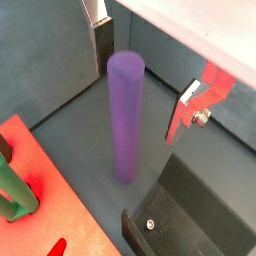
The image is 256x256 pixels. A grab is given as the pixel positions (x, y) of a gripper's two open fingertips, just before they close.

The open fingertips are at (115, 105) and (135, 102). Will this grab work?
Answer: No

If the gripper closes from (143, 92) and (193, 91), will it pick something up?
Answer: No

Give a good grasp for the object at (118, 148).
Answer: [[98, 98], [152, 99]]

